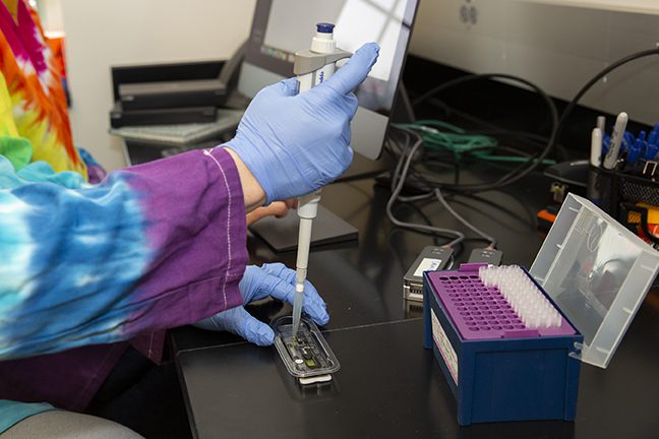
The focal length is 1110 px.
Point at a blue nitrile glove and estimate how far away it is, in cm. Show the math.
Pixel: (302, 130)
Edge pixels: (257, 179), (377, 47)
Apparent size = √((377 − 257)² + (179 − 47)²) = 178 px
Real size ≈ 15.7 cm
Depth = focal length × real size / apparent size = 1110 × 15.7 / 178 = 97.9 cm
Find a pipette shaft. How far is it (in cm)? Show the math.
Pixel: (314, 197)
Edge pixels: (296, 331), (323, 23)
Apparent size = √((323 − 296)² + (331 − 23)²) = 309 px
Real size ≈ 27.4 cm
Depth = focal length × real size / apparent size = 1110 × 27.4 / 309 = 98.4 cm
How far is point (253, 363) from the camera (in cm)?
97.2
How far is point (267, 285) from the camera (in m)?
1.060
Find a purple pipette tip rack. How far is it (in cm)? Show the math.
Pixel: (484, 308)
Edge pixels: (428, 279), (573, 334)
Apparent size = √((573 − 428)² + (334 − 279)²) = 155 px
Real size ≈ 12.7 cm
Depth = focal length × real size / apparent size = 1110 × 12.7 / 155 = 90.9 cm
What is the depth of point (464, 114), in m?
1.754
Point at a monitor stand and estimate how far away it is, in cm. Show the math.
Pixel: (324, 216)
Edge pixels: (271, 247), (392, 165)
Apparent size = √((392 − 271)² + (247 − 165)²) = 146 px
Real size ≈ 16.4 cm
Depth = focal length × real size / apparent size = 1110 × 16.4 / 146 = 124.7 cm
